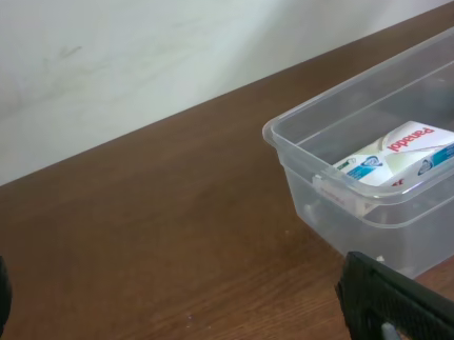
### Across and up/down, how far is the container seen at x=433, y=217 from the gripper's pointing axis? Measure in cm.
right by 16 cm, down by 6 cm

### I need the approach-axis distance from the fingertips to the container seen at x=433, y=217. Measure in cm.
11 cm

